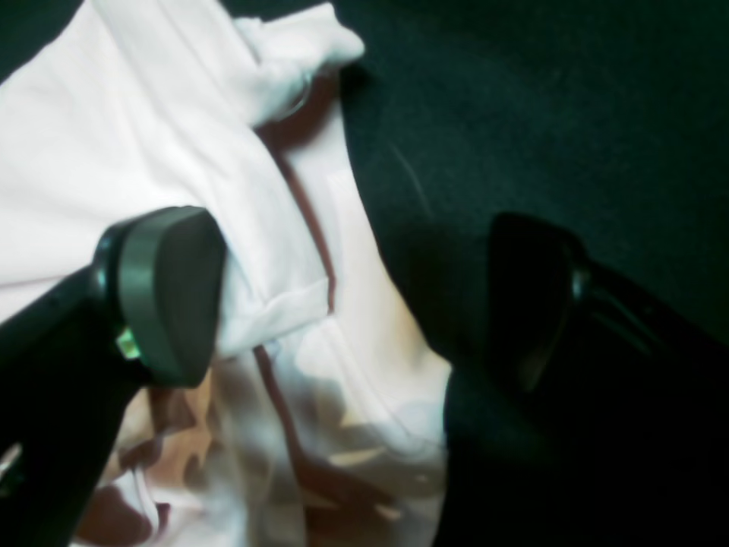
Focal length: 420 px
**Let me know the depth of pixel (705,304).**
108 millimeters, roughly.

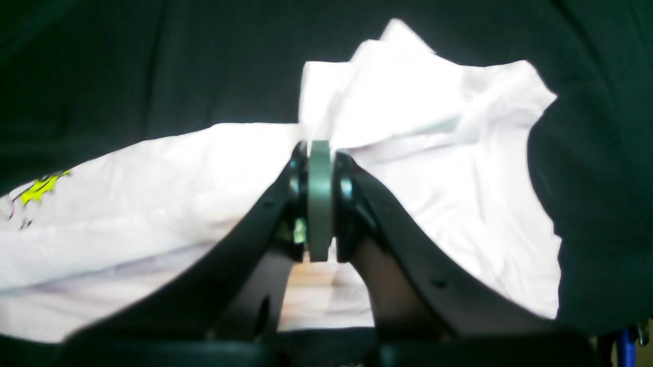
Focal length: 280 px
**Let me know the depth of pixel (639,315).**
229 millimeters, roughly.

